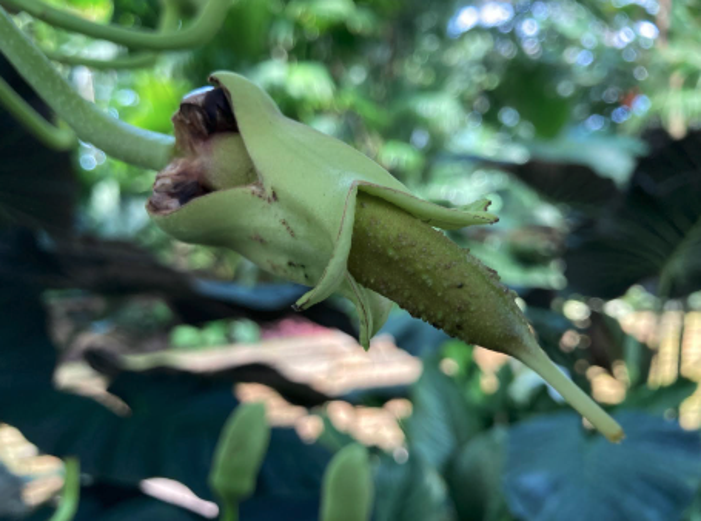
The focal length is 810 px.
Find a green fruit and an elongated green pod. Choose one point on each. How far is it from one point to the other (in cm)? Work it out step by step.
Green fruit: at (453, 293), depth ≈ 14.9 cm
Elongated green pod: at (338, 225), depth ≈ 14.7 cm
Difference across the image ≈ 2.4 cm
Depth difference = 14.9 - 14.7 = 0.2 cm
Straight-line distance = √(difference across the image² + depth difference²) = √(2.4² + 0.2²) = 2.4 cm
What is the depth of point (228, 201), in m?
0.158
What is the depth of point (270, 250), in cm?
15.9
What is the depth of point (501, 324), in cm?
14.8
